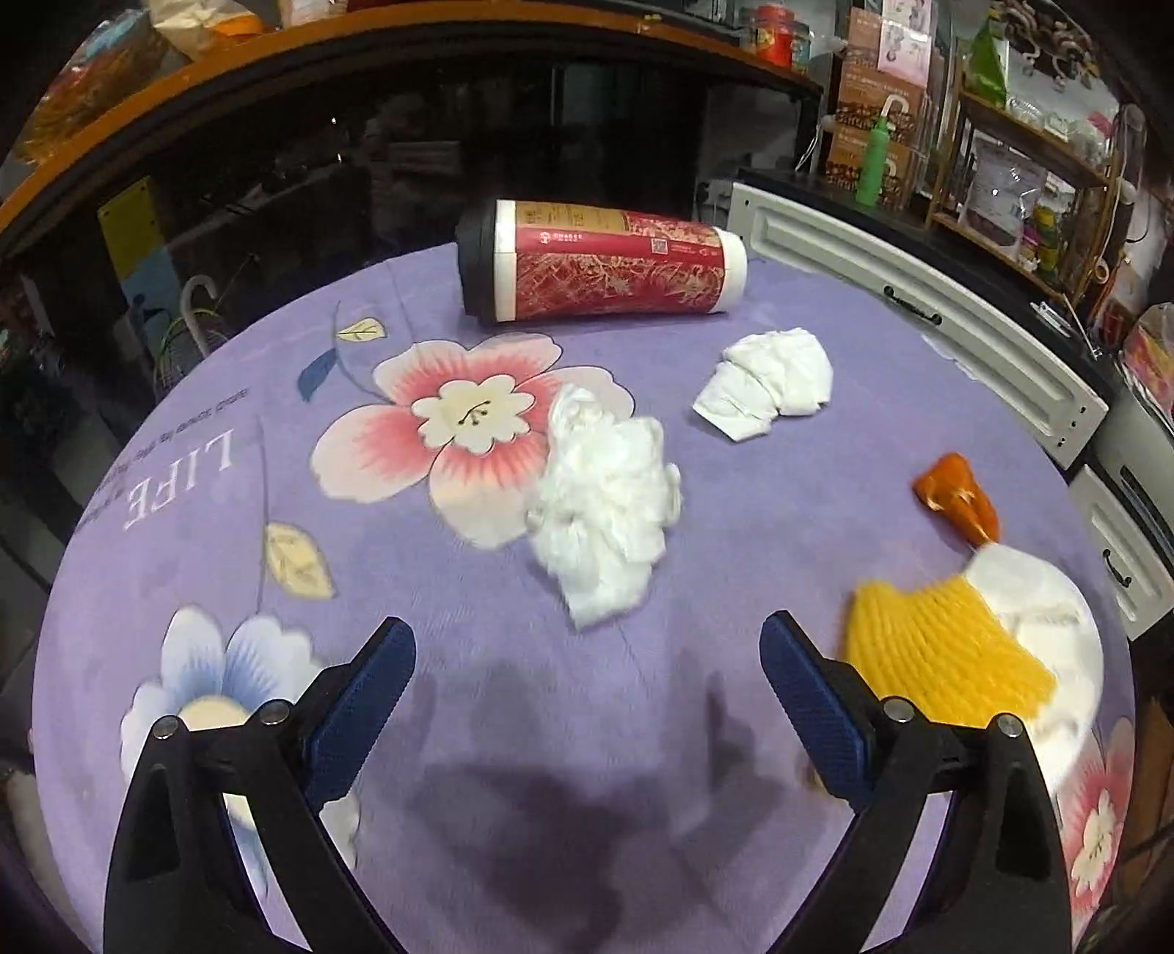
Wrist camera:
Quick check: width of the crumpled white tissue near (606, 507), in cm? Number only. 5.0
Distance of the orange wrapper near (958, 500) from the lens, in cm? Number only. 16.7
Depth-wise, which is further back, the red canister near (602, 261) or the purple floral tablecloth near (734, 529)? red canister
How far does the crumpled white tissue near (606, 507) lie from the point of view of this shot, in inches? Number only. 6.2
